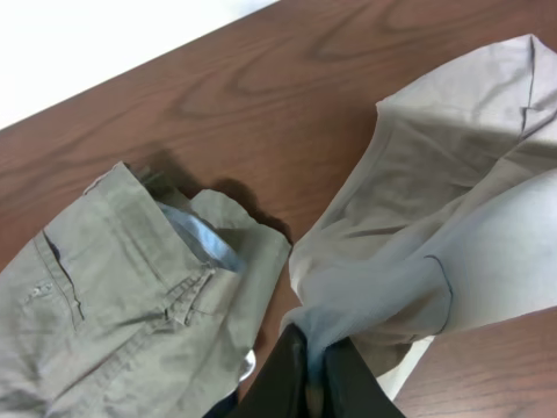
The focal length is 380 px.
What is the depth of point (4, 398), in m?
0.297
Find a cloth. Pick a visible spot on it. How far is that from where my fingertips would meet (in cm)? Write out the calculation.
Where the fingertips would meet: at (311, 342), depth ≈ 9.5 cm
Cloth: at (107, 331), depth ≈ 30.8 cm
Ahead = object depth - fingertip depth = 30.8 - 9.5 = 21.3 cm
Right of the fingertips ≈ -17.1 cm
Down from the fingertips ≈ 6.7 cm
Distance = sqrt(ahead^2 + right^2 + down^2) = sqrt(21.3^2 + (-17.1)^2 + 6.7^2) = 28.1 cm
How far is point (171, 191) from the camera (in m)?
0.463
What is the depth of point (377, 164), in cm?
40.1
